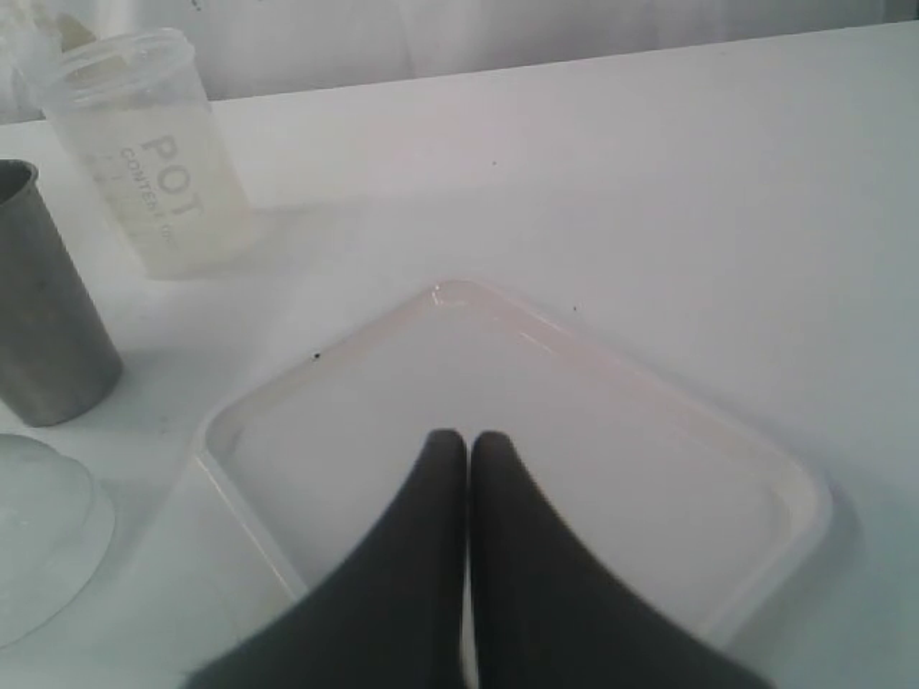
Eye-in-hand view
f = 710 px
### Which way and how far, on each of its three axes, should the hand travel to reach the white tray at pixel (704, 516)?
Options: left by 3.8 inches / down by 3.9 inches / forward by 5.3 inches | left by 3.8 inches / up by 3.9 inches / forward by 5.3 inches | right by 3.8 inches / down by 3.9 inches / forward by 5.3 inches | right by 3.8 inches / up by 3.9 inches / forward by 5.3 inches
right by 3.8 inches / down by 3.9 inches / forward by 5.3 inches

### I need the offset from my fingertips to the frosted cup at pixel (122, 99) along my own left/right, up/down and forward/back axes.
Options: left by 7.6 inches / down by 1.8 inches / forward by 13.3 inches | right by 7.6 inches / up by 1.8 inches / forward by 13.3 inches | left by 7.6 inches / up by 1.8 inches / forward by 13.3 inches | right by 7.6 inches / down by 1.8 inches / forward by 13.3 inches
left by 7.6 inches / up by 1.8 inches / forward by 13.3 inches

